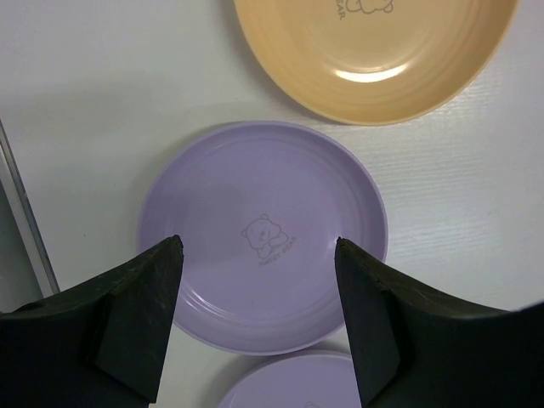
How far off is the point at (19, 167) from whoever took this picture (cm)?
25.7 cm
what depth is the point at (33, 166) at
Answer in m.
0.257 m
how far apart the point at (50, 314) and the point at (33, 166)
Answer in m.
0.247 m
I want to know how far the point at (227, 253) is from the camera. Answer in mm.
284 mm
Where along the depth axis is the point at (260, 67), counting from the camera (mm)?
250 mm
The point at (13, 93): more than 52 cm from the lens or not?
no
